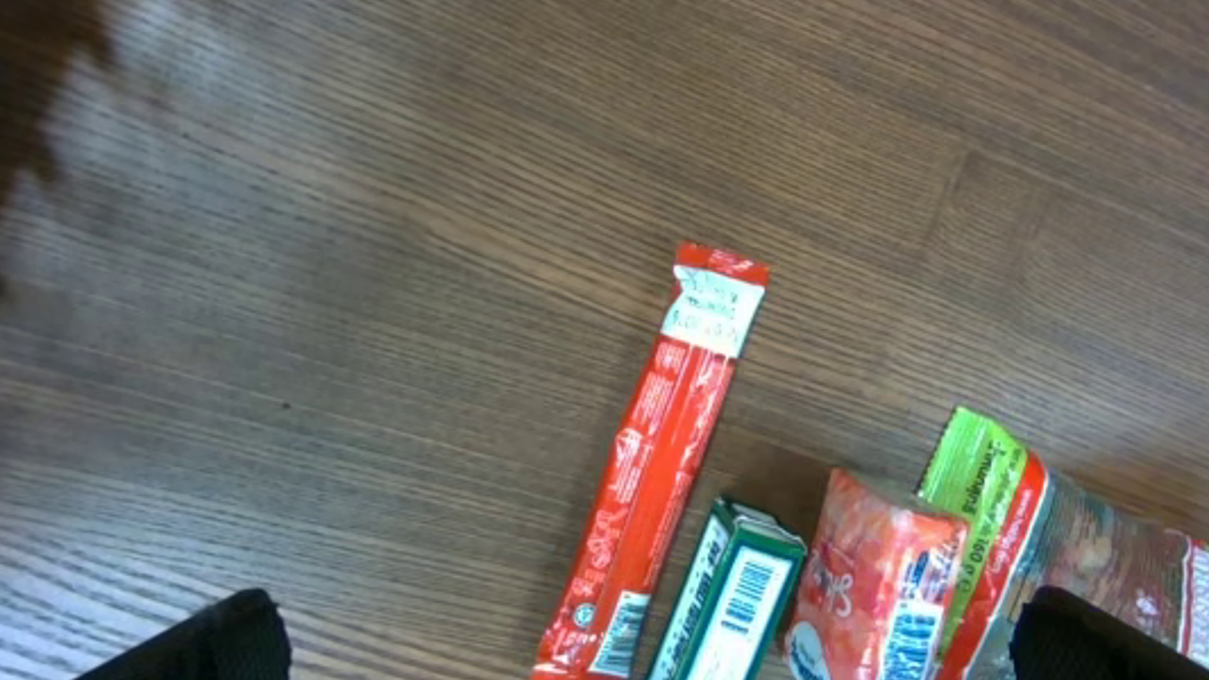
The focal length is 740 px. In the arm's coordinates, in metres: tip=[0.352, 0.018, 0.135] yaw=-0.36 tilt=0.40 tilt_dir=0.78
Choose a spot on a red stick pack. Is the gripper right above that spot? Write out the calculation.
Red stick pack: pixel (661, 443)
Spot straight below the gripper: (571, 428)
Offset right in the picture ~ 0.027 m
Offset up in the picture ~ -0.004 m
Picture right, in the arm's axes = (cos(yaw), sin(yaw)) = (cos(-0.36), sin(-0.36)) = (0.936, -0.352)
Picture up, in the arm's axes = (-sin(yaw), cos(yaw)) = (0.352, 0.936)
Move = offset right * picture right + offset up * picture up = 0.027 * (0.936, -0.352) + (-0.004) * (0.352, 0.936) = (0.024, -0.013) m
New position = tip + move = (0.352, 0.018) + (0.024, -0.013) = (0.376, 0.005) m
Distance to move = sqrt(0.024**2 + (-0.013)**2) = 0.027 m
Lined up (within 0.02 m)? 0.027 >= 0.02, so no
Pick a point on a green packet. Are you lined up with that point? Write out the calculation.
Green packet: pixel (740, 579)
Spot straight below the gripper: (571, 428)
Offset right in the picture ~ 0.049 m
Offset up in the picture ~ -0.041 m
Picture right, in the arm's axes = (cos(yaw), sin(yaw)) = (cos(-0.36), sin(-0.36)) = (0.936, -0.352)
Picture up, in the arm's axes = (-sin(yaw), cos(yaw)) = (0.352, 0.936)
Move = offset right * picture right + offset up * picture up = 0.049 * (0.936, -0.352) + (-0.041) * (0.352, 0.936) = (0.031, -0.056) m
New position = tip + move = (0.352, 0.018) + (0.031, -0.056) = (0.383, -0.038) m
Distance to move = sqrt(0.031**2 + (-0.056)**2) = 0.064 m
Lined up (within 0.02 m)? 0.064 >= 0.02, so no
